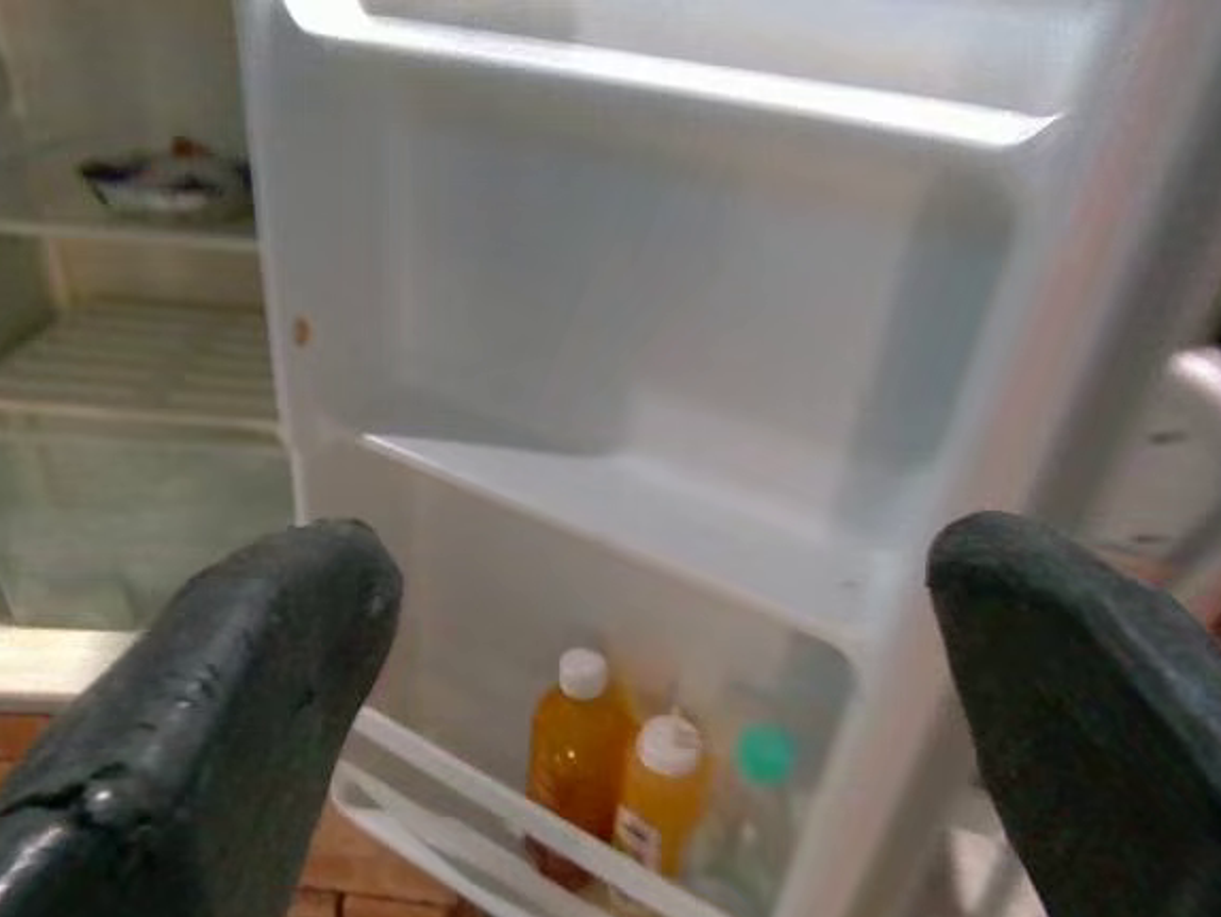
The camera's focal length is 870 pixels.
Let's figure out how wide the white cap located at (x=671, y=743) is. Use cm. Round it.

Somewhere near 4 cm.

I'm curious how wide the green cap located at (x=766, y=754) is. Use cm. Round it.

It measures about 3 cm.

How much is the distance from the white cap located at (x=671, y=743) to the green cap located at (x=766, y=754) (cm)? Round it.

Roughly 7 cm.

